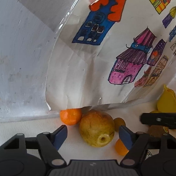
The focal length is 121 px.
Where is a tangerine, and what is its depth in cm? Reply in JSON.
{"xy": [70, 116], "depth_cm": 16.8}
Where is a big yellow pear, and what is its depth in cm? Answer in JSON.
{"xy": [97, 128], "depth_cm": 14.9}
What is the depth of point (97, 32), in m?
0.116
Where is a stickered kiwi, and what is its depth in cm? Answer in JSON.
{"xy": [157, 131], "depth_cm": 25.1}
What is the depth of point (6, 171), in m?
0.041
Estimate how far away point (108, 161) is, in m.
0.060
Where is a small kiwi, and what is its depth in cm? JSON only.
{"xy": [119, 122], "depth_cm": 22.5}
